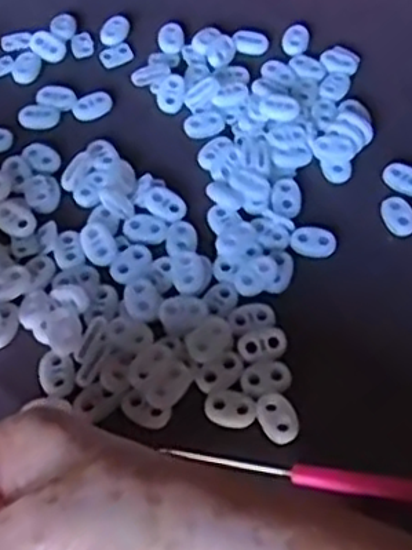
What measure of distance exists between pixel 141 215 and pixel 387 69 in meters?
0.168

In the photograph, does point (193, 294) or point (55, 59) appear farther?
point (55, 59)

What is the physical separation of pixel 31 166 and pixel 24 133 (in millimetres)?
28

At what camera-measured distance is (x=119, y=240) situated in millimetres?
409

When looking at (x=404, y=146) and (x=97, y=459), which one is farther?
(x=404, y=146)

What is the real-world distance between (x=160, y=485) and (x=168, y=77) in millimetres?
268

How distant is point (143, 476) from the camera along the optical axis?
0.264 metres

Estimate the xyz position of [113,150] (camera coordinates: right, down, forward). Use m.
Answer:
(-0.049, -0.066, 0.434)

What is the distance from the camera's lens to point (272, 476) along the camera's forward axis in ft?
1.118

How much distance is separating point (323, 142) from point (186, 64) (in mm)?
100

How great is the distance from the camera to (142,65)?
473mm

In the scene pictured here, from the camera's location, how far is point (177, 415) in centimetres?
35.9

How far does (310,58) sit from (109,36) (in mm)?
122

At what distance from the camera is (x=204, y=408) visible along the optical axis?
35.9 centimetres

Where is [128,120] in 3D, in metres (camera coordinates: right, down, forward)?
(-0.043, -0.086, 0.451)

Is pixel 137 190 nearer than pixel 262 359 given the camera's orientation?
No

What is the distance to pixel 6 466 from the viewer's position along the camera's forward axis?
28.2 centimetres

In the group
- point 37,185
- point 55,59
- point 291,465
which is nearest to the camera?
point 291,465

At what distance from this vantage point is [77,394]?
1.196 ft

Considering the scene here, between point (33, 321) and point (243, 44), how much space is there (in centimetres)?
21.1

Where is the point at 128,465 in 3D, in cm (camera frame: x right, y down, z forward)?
(-2.4, 6.0, 26.9)

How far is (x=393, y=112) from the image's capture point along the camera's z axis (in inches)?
17.25

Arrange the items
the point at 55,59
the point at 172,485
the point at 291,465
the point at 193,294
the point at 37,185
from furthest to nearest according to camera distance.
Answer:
the point at 55,59, the point at 37,185, the point at 193,294, the point at 291,465, the point at 172,485
